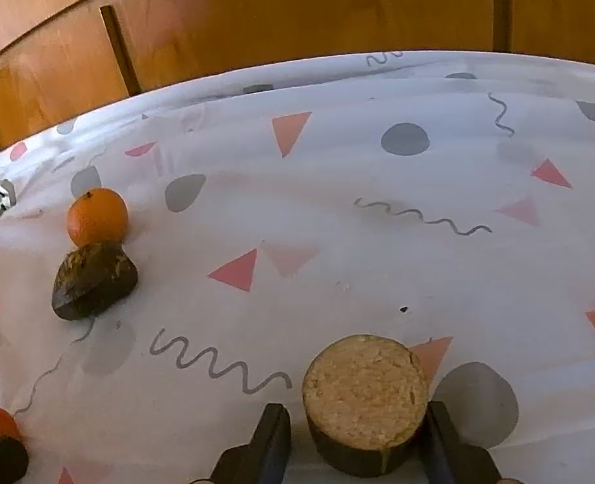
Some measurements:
[request] Please report the distance between the lens and the spot at pixel (312, 21).
[reply] 34.4 cm.
[request] If I drew a straight line from the spot at pixel (25, 319) to the spot at pixel (456, 135), how long would it be?
[reply] 27.9 cm.
[request] If I'm looking through this camera, how far away is the spot at pixel (423, 81)?
[reply] 30.2 cm.
[request] In this picture, how far from the camera is the spot at pixel (421, 163)?
[reply] 21.9 cm.
